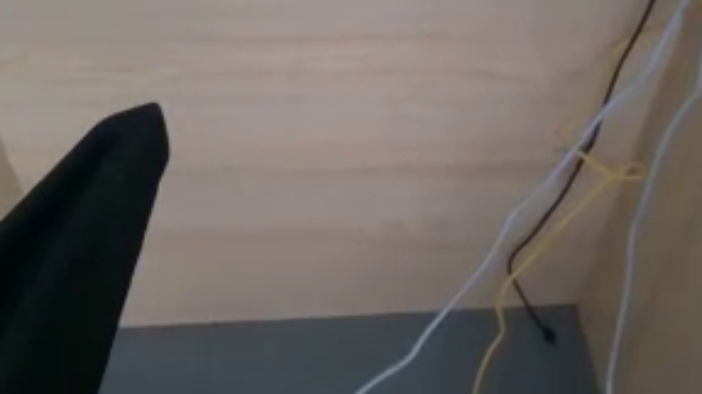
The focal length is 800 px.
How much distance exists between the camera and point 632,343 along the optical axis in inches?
37.75

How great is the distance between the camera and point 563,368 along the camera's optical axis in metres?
1.080

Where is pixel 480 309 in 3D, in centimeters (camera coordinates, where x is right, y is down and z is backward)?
(18.7, 16.2, -113.4)

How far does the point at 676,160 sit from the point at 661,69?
3.81 inches

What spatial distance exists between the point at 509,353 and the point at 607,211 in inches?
9.70

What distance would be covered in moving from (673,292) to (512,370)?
302 mm

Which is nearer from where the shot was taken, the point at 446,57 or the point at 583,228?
the point at 446,57

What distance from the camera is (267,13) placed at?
2.441 feet

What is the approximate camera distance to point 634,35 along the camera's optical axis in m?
0.782

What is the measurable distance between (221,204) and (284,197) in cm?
7.5

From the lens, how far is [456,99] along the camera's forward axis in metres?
0.840

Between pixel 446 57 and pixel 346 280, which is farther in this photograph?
pixel 346 280

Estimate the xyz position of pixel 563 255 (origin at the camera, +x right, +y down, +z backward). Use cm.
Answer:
(28.8, 8.1, -105.9)

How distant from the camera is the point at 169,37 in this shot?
2.493 ft

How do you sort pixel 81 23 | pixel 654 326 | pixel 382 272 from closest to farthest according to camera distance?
1. pixel 81 23
2. pixel 654 326
3. pixel 382 272

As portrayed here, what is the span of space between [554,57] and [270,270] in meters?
0.467

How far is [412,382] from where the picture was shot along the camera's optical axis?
3.532 ft

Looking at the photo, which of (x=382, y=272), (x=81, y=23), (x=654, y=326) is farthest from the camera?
(x=382, y=272)

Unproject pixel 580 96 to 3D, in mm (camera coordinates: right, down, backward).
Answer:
(250, -107, -845)

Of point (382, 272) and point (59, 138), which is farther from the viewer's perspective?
point (382, 272)

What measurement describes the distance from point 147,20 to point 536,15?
36.7 centimetres

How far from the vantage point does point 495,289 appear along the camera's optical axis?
1.109 metres

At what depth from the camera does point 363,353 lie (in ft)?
3.615
